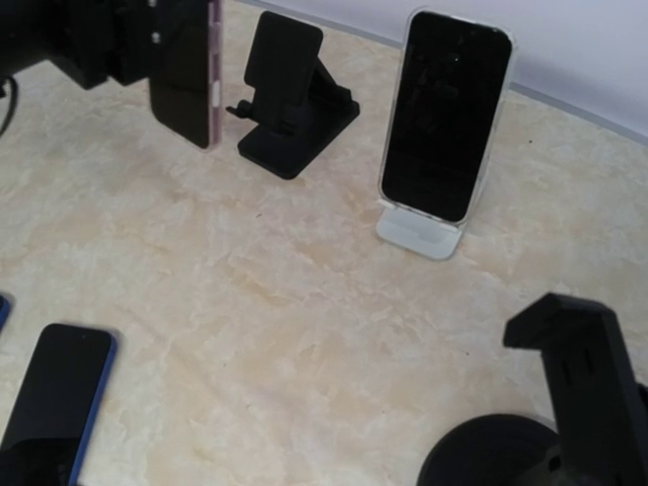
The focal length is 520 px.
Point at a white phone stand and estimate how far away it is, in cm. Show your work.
Position in the image: (432, 238)
Endpoints: (378, 221), (458, 244)
Span in the image = √((458 - 378)² + (244 - 221)²) = 83 px
Actual span ≈ 6.7 cm
Distance = focal length · actual span / span in the image = 520 · 6.7 / 83 = 42.0 cm
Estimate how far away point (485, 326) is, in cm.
37.0
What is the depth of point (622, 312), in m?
0.362
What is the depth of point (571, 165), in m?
0.446
